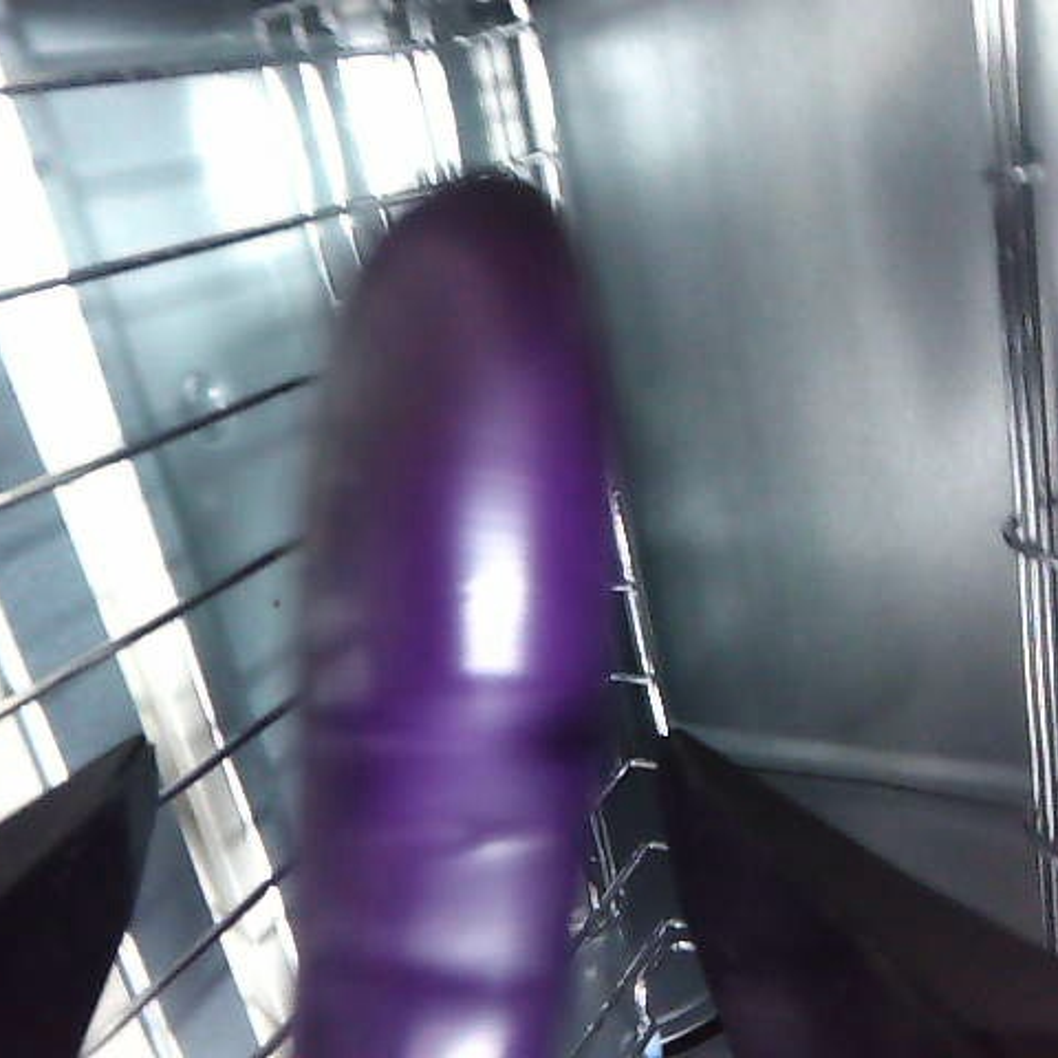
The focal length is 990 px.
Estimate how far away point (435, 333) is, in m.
0.114
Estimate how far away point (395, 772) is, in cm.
11.8
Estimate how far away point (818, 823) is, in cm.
9.3
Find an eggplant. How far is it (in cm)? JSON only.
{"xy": [459, 560], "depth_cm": 11.3}
